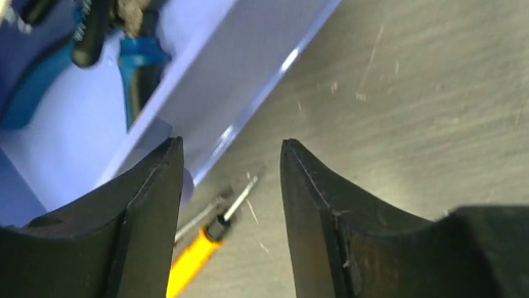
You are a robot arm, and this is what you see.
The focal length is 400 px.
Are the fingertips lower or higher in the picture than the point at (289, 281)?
The fingertips are higher in the picture.
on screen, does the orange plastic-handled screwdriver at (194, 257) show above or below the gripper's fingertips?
The orange plastic-handled screwdriver at (194, 257) appears below the gripper's fingertips in the shot.
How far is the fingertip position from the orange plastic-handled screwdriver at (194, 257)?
The distance from the fingertips to the orange plastic-handled screwdriver at (194, 257) is 169 millimetres.
